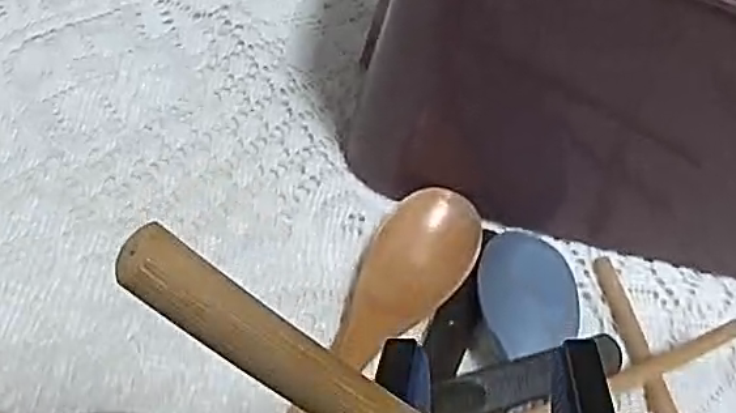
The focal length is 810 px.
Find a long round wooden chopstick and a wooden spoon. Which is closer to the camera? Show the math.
Long round wooden chopstick: pixel (273, 365), depth ≈ 7.7 cm
Wooden spoon: pixel (426, 247), depth ≈ 23.4 cm
Comparison: 7.7 < 23.4
Closer to the camera: long round wooden chopstick
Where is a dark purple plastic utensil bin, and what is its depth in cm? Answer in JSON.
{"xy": [600, 47], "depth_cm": 21.6}
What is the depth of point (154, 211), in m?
0.221
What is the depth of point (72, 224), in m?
0.206
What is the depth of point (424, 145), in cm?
24.3
